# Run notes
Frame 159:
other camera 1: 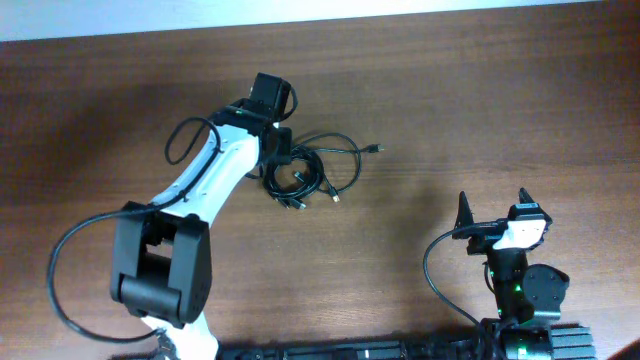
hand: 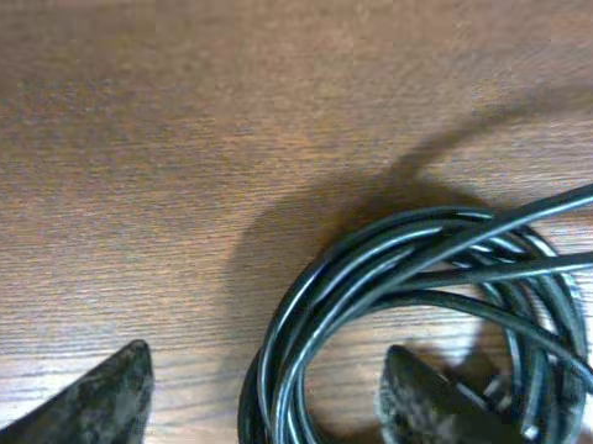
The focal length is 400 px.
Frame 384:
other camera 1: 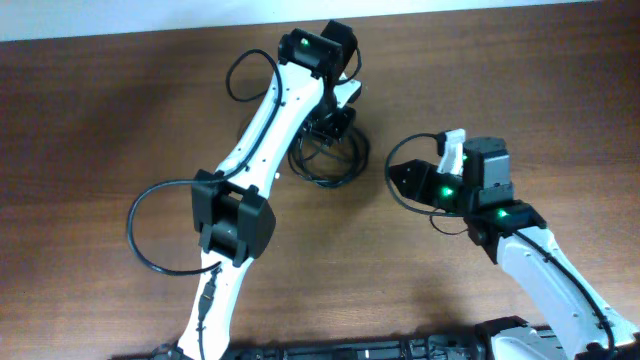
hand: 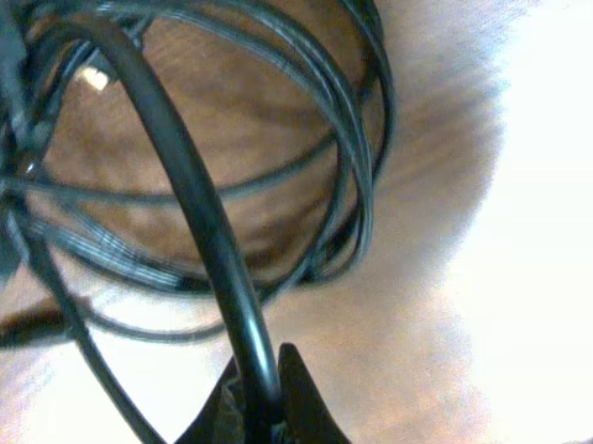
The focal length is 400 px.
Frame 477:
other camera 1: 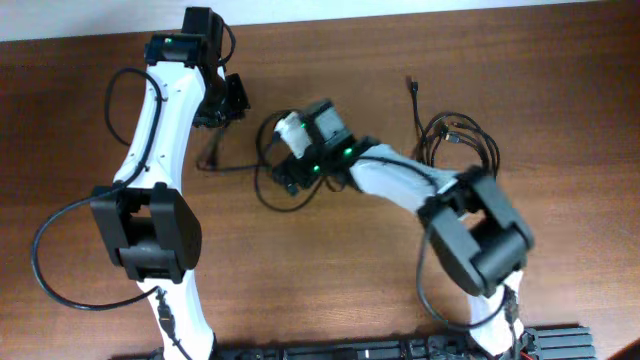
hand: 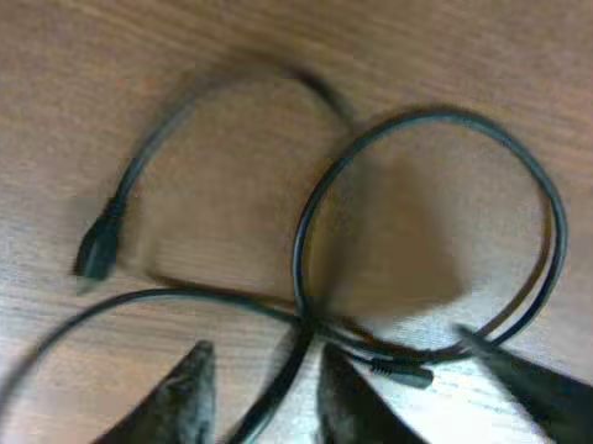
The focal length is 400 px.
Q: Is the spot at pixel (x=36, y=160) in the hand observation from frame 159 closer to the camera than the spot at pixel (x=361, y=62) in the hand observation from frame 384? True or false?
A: True
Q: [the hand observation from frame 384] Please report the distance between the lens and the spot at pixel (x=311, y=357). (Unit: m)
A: 0.249
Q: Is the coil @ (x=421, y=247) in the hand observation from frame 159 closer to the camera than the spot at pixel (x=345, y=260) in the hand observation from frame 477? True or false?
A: True
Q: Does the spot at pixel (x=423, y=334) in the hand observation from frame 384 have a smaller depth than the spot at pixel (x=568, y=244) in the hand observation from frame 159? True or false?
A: False
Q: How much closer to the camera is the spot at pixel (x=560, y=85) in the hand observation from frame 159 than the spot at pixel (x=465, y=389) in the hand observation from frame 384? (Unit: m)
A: 0.141
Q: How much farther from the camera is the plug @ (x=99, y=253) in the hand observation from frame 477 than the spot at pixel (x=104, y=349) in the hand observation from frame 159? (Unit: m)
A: 0.050
